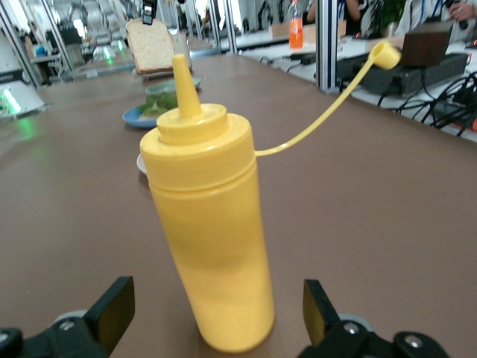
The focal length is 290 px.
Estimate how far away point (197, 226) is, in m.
0.147
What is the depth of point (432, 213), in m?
0.313
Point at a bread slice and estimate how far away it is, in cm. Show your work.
Location: (151, 45)
Edge pixels: (131, 48), (172, 42)
Apparent span = sqrt((172 - 131)**2 + (48 - 42)**2) = 41 px
Real span ~ 18.5 cm
Distance = focal length * real span / apparent span = 290 * 18.5 / 41 = 130.9 cm
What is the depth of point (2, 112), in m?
1.021
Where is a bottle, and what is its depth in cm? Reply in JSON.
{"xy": [199, 156], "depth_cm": 13.1}
